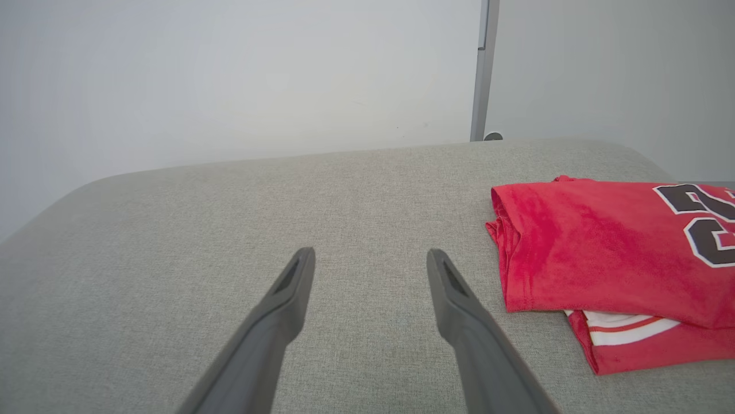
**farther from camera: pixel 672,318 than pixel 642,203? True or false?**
false

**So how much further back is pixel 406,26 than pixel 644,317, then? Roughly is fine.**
343 mm

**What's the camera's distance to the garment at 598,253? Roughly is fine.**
229 mm

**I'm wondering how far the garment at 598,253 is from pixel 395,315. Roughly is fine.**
176 mm

